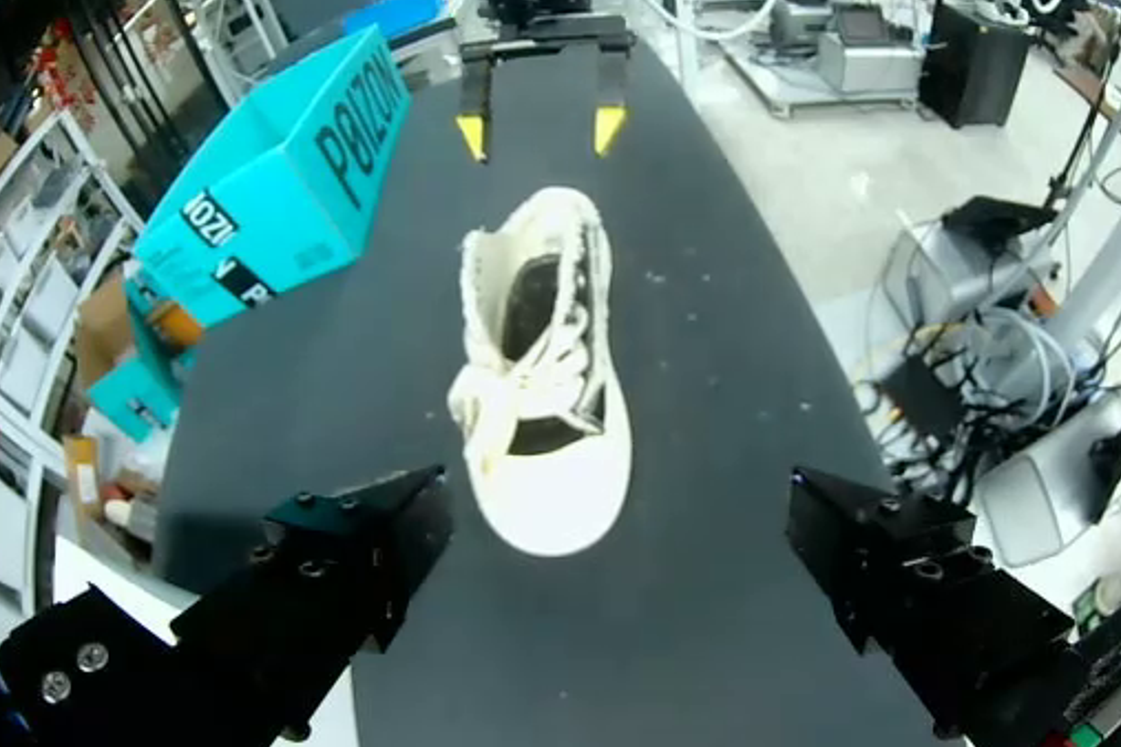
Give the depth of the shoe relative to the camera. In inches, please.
around 9.2 inches
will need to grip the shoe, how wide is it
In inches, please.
around 3.5 inches
